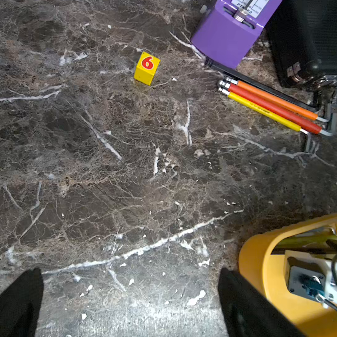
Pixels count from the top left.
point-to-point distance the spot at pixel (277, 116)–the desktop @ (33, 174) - 15.7 in
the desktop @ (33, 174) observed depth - 10.1 in
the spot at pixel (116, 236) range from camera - 11.0 in
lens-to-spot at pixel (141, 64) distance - 12.1 in
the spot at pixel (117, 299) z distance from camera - 10.5 in
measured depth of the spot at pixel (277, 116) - 15.5 in
